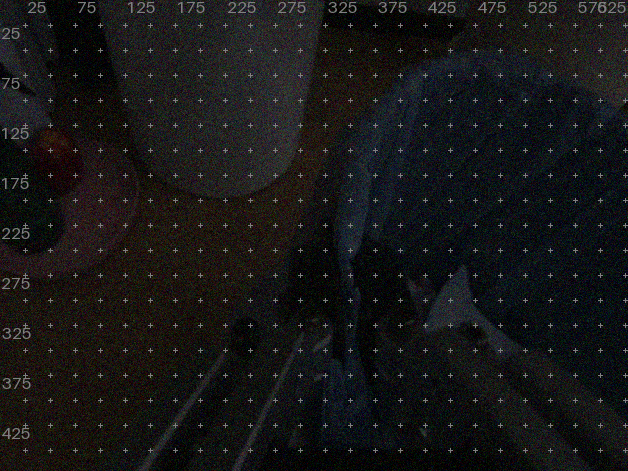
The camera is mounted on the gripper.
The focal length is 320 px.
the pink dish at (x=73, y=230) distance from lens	49 cm
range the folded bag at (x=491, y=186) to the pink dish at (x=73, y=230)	57 cm
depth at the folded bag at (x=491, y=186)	21 cm
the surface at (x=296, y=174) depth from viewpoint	66 cm
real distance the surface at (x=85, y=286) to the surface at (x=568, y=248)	57 cm
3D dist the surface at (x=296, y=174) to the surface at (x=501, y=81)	52 cm
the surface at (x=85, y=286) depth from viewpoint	46 cm
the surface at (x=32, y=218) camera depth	44 cm
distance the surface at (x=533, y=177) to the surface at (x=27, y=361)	57 cm
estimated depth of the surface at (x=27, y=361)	41 cm
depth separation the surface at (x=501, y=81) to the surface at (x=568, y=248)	4 cm
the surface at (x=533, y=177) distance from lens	20 cm
